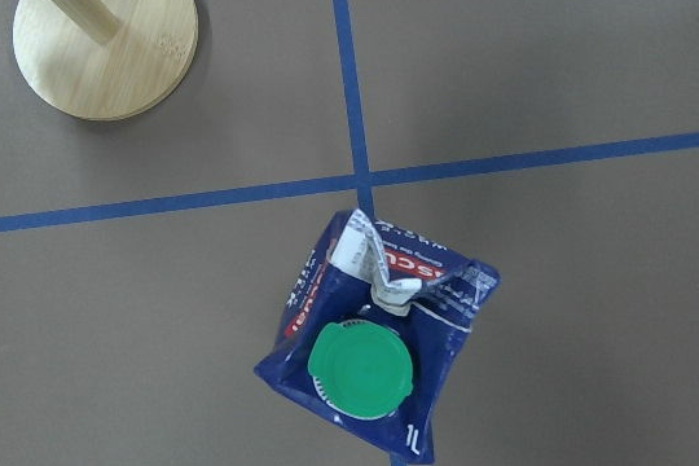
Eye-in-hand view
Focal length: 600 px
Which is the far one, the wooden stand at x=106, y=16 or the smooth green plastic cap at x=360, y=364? My answer is the wooden stand.
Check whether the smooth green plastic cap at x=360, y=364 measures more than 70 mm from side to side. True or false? False.
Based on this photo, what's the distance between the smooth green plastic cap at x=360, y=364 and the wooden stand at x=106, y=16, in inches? Approximately 11.8 in.
